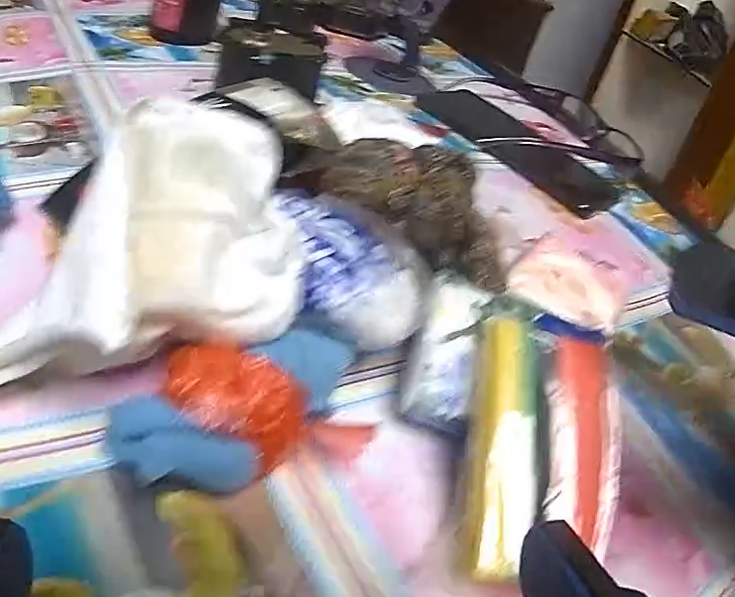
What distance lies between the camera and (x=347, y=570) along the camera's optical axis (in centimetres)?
16.0

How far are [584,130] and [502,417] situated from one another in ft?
1.391

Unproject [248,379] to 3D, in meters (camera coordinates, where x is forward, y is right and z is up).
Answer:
(0.161, -0.032, -0.022)

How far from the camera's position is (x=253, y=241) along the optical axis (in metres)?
0.163

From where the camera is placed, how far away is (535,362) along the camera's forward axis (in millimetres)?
188

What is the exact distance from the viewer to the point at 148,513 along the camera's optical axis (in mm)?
154

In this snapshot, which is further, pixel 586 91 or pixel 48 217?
pixel 586 91

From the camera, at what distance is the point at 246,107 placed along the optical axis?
24.1 cm

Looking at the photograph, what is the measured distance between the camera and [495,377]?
18.5 cm

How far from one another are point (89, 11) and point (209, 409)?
0.470m

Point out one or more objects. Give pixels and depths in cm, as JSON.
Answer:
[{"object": "blue-printed white bag", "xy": [350, 267], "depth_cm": 18.6}, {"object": "blue rag", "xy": [184, 446], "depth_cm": 15.0}, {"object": "white towel", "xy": [182, 237], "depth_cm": 14.8}, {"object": "black box", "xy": [271, 63], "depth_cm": 29.5}]

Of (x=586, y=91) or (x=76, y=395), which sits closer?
(x=76, y=395)

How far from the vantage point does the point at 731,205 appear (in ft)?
4.170

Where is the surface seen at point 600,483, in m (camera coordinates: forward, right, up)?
(0.173, 0.074, -0.055)

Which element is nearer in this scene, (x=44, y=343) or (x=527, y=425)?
(x=44, y=343)

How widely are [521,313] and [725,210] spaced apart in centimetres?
137.2

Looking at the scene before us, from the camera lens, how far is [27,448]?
0.156 meters

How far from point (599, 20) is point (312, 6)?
1.377 metres
